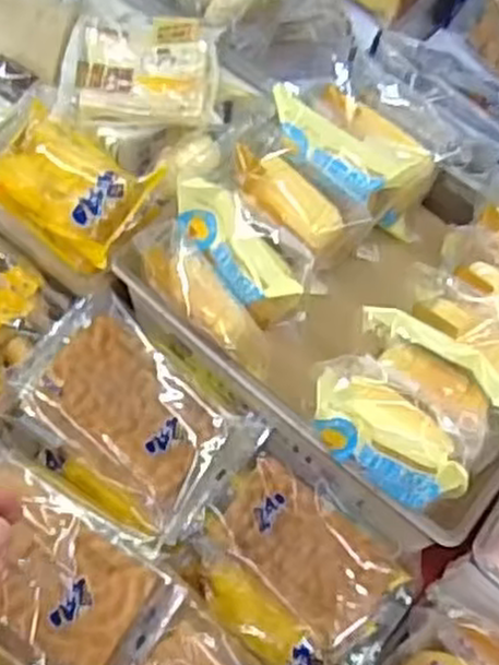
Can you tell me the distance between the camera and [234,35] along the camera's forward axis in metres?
0.71

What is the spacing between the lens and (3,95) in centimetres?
69.8

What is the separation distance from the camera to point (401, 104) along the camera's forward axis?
2.114 feet

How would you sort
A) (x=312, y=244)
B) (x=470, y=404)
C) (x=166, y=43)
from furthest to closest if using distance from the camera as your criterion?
(x=166, y=43) → (x=312, y=244) → (x=470, y=404)

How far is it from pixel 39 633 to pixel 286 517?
0.611ft

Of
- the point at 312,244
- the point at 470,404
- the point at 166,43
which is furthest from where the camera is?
the point at 166,43

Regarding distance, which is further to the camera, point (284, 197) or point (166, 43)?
point (166, 43)

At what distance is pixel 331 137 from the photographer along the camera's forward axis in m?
0.61

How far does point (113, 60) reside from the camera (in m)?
0.66

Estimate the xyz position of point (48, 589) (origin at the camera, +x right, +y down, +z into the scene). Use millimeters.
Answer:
(-126, 160, 525)

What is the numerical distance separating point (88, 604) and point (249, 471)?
0.473ft

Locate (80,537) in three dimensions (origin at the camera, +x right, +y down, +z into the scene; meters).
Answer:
(-0.110, 0.132, 0.543)

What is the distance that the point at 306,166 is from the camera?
0.59 metres

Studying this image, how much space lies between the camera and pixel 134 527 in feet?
1.92

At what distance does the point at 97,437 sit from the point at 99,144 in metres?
0.24

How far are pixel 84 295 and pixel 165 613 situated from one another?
236 mm

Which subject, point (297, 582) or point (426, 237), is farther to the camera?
point (426, 237)

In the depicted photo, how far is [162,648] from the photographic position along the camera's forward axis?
0.54 metres

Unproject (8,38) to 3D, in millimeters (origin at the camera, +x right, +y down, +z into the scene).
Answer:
(-211, -257, 702)

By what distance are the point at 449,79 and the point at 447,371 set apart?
278 millimetres

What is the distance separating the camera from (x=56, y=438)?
590 millimetres
